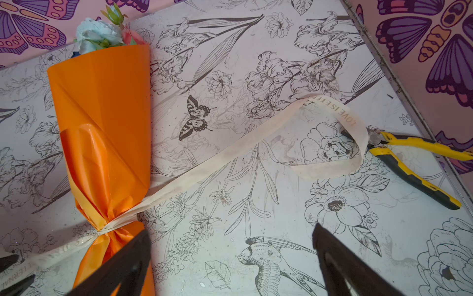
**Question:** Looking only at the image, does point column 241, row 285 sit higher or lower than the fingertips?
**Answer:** lower

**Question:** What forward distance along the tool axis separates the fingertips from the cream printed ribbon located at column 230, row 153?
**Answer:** 20.3 centimetres

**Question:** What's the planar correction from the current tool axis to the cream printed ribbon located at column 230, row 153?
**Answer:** right by 0.1 centimetres / down by 6.4 centimetres

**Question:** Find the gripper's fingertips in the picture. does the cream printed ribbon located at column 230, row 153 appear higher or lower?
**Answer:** higher

